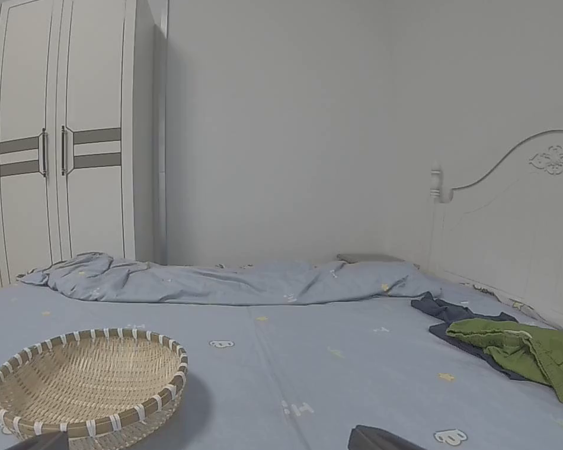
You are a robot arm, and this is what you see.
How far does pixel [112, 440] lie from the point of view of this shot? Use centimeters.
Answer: 22.1 cm
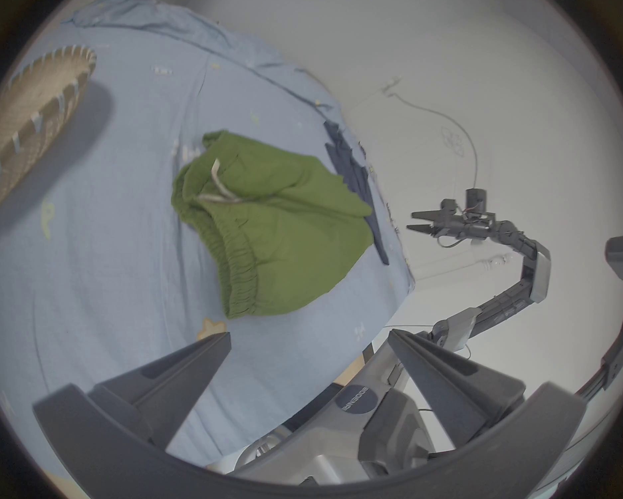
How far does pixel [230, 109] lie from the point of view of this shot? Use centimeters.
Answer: 28.0 cm
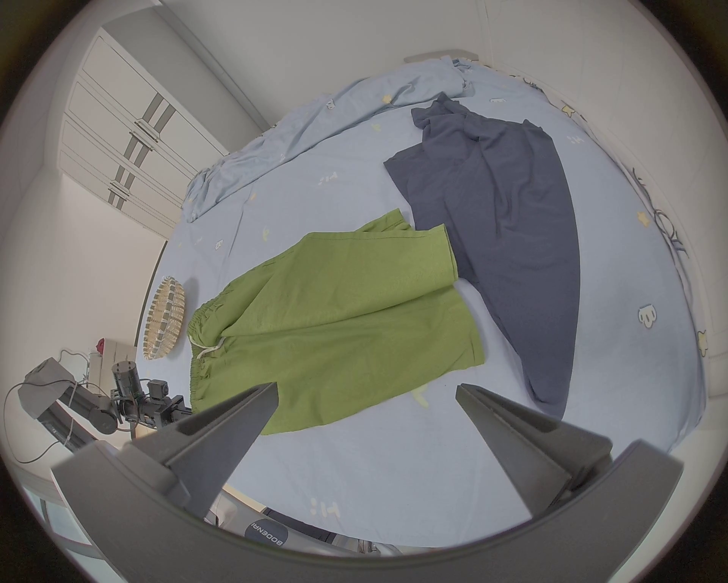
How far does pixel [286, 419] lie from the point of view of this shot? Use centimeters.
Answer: 23.9 cm
